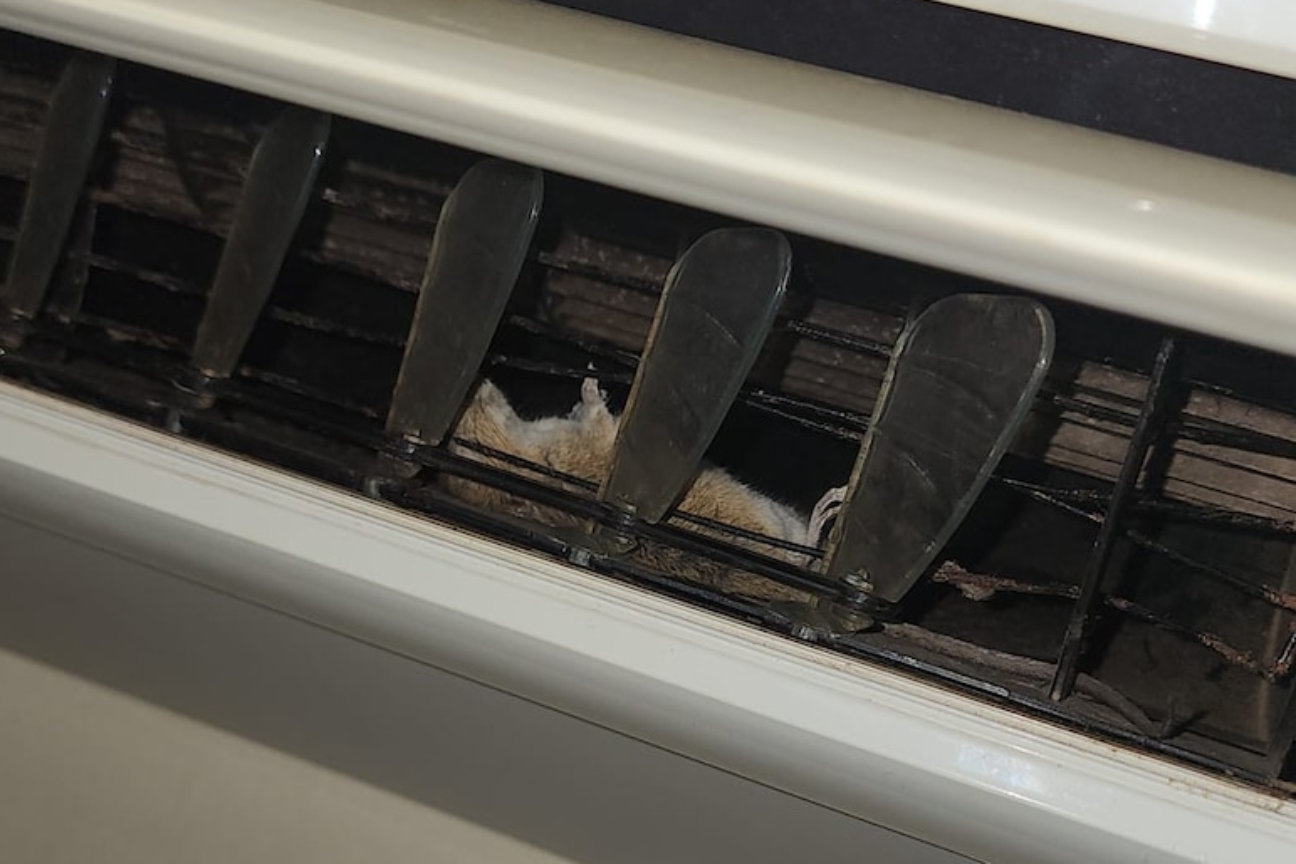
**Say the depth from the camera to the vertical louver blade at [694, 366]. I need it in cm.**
Approximately 38 cm.

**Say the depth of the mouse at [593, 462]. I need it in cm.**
Approximately 44 cm.

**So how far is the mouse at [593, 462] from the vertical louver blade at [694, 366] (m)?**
Approximately 0.06 m.

